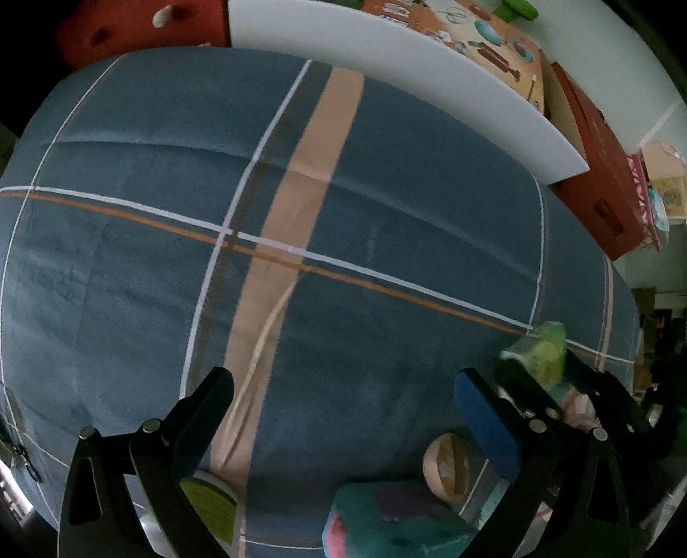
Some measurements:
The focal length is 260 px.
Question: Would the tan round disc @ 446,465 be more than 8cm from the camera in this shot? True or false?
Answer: true

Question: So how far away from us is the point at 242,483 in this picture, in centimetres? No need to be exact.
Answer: approximately 13cm

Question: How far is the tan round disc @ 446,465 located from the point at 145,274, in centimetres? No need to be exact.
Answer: approximately 21cm

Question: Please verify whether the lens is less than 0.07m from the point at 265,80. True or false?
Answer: false

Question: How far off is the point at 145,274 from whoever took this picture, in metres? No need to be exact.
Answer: approximately 0.11m

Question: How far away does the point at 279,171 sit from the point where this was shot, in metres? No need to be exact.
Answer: approximately 0.13m

